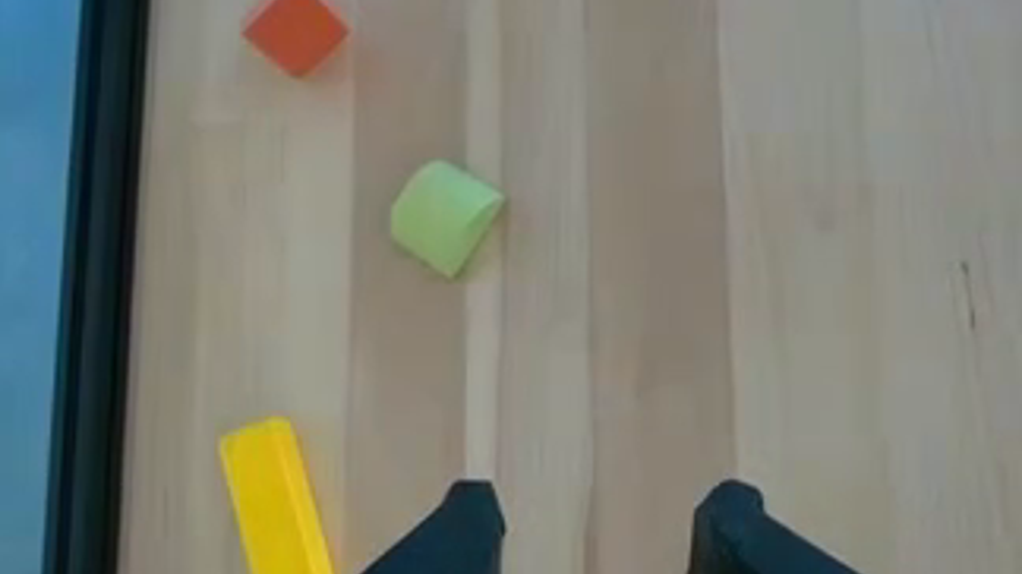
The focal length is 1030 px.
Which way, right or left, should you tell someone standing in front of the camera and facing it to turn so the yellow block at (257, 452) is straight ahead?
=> Right
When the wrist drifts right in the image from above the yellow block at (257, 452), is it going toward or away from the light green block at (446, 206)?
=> Toward
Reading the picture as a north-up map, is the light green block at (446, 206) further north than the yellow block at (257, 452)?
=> Yes
